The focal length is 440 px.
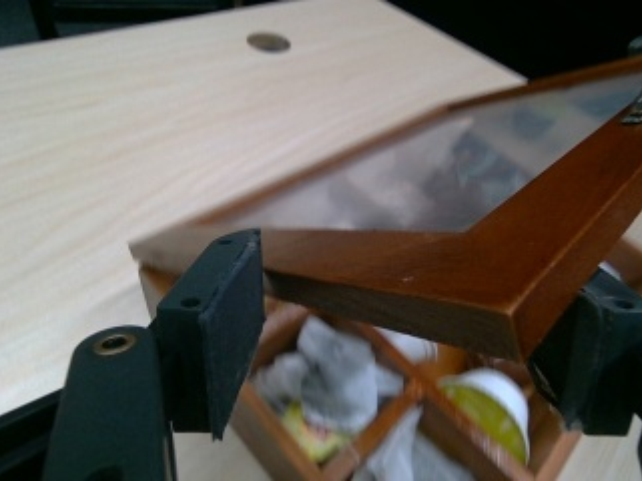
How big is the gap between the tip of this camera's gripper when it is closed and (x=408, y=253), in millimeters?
37

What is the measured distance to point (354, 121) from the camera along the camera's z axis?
419mm

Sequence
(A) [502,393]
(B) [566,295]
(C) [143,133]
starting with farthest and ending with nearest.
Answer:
(C) [143,133] > (A) [502,393] > (B) [566,295]

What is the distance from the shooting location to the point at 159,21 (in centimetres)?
104.6

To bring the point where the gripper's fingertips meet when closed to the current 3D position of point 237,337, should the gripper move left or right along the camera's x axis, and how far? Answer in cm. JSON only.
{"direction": "left", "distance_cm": 3.2}

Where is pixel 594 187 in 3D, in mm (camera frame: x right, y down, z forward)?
(54, -10, 82)

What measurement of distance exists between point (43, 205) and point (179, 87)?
0.569ft

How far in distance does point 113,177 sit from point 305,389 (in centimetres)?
22.2

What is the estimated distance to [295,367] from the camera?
19.7 centimetres

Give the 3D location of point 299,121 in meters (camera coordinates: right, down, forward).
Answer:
(-0.019, -0.110, 0.404)

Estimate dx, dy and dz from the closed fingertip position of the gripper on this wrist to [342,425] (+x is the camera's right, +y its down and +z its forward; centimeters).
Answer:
(-0.8, 6.8, 6.4)

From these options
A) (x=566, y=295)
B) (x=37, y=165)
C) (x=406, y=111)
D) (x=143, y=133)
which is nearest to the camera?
(x=566, y=295)

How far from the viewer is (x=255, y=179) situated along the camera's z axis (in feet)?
1.12

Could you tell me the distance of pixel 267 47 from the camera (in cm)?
49.1

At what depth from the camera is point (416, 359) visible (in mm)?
213

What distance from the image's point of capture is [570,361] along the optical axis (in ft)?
0.23

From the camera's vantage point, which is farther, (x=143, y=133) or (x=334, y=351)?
(x=143, y=133)

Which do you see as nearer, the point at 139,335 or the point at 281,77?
the point at 139,335

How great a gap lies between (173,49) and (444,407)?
0.43m

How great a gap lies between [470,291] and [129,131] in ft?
1.17

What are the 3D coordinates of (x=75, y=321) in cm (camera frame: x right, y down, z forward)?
(-13.3, 4.4, 24.5)

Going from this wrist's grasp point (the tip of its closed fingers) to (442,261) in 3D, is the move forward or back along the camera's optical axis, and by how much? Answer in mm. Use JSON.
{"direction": "back", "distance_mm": 42}

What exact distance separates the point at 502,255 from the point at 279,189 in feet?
0.65

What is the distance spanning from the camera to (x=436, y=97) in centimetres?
47.8

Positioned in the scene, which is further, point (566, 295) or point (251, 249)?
point (251, 249)

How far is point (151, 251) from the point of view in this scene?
201 mm
